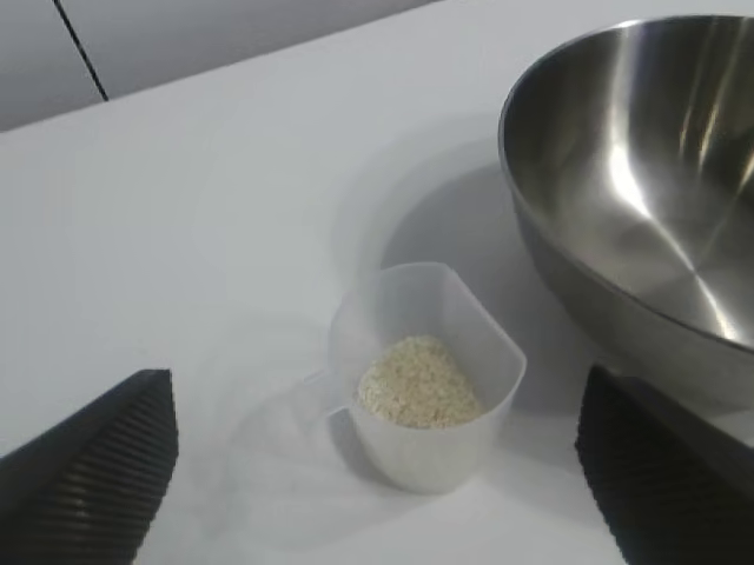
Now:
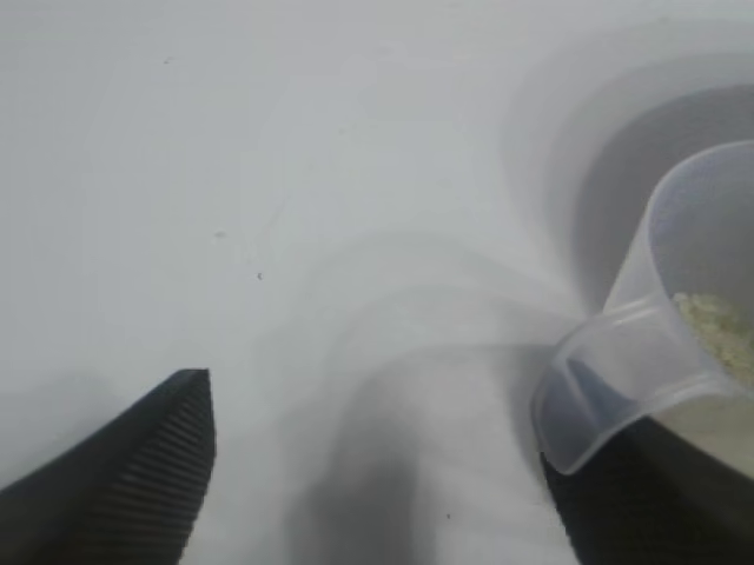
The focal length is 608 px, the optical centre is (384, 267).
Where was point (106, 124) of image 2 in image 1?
[47, 280]
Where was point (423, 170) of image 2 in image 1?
[270, 273]
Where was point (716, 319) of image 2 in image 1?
[428, 349]
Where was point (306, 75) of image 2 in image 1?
[185, 214]
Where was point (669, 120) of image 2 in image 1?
[436, 203]
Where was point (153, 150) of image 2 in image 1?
[83, 294]
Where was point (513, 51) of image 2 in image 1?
[331, 166]
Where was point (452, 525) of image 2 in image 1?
[294, 501]
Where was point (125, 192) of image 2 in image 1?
[68, 330]
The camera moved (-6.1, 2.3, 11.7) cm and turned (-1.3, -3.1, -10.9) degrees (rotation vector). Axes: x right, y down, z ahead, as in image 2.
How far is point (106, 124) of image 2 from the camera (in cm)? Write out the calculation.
Match in image 1: (47, 280)
Lens distortion: small
Without the rotation = (47, 280) rotated by (1.3, 3.1, 10.9) degrees = (93, 207)
Parallax in y = 207 − 124 = 83 px
Pixels from centre = 207 − 267 = -60 px
Depth = (focal length × move down − pixels from centre × move ahead) ÷ parallax = (608 × 2.3 − (-60) × 11.7) ÷ 83 = (1398.4 − (-702)) ÷ 83 = 2100.4 ÷ 83 = 25.3 cm
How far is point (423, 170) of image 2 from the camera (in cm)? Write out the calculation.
Match in image 1: (270, 273)
Lens distortion: small
Without the rotation = (270, 273) rotated by (1.3, 3.1, 10.9) degrees = (306, 241)
Parallax in x = 306 − 423 = -117 px
Pixels from centre = 306 − 384 = -78 px
Depth = (focal length × move right − pixels from centre × move ahead) ÷ parallax = (608 × (-6.1) − (-78) × 11.7) ÷ (-117) = (-3708.8 − (-912.6)) ÷ (-117) = -2796.2 ÷ (-117) = 23.9 cm
